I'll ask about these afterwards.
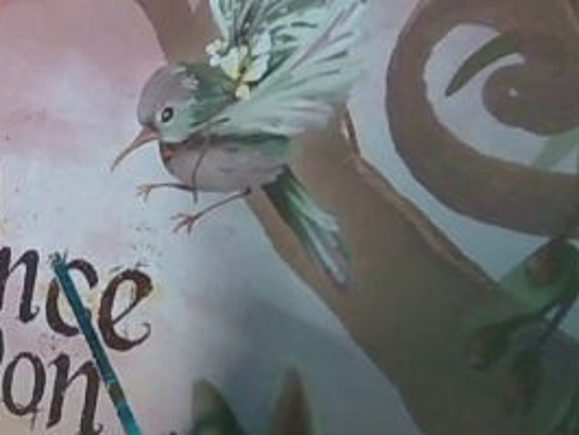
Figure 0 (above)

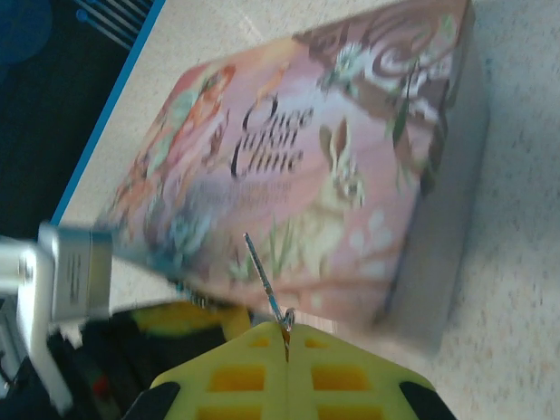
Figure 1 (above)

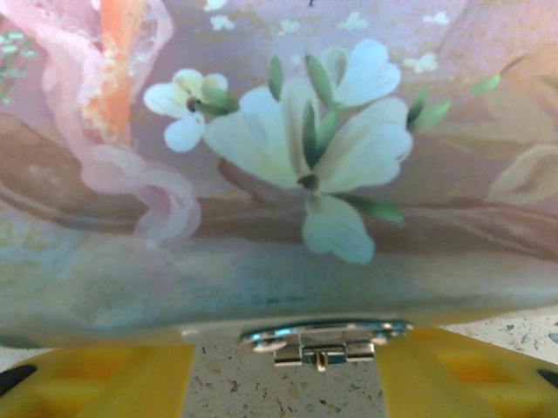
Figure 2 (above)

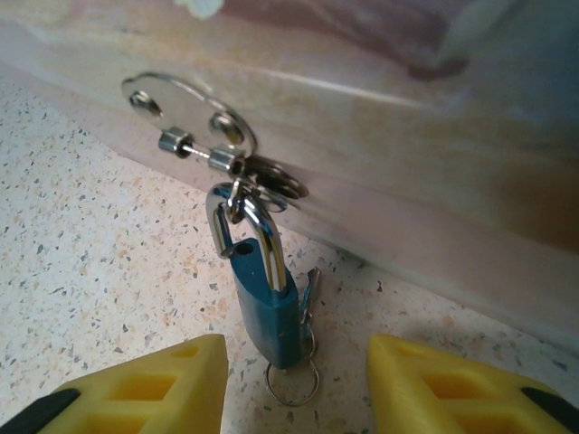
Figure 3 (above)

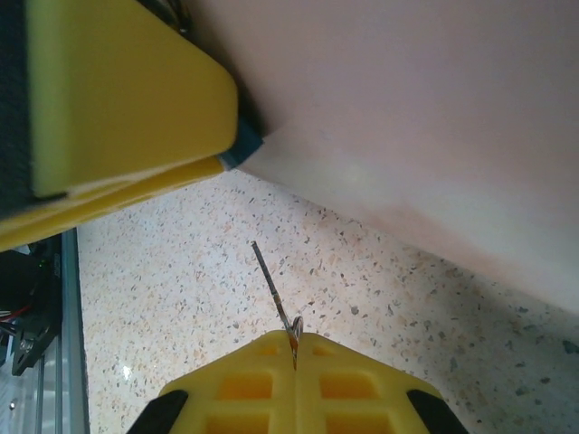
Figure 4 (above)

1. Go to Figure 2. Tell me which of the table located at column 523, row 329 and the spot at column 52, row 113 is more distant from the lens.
table located at column 523, row 329
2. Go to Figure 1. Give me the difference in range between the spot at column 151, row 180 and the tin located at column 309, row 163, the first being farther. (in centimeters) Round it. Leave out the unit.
9
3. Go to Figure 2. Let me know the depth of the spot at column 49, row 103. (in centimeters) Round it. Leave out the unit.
5
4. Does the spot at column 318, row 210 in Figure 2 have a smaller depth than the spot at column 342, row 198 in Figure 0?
Yes.
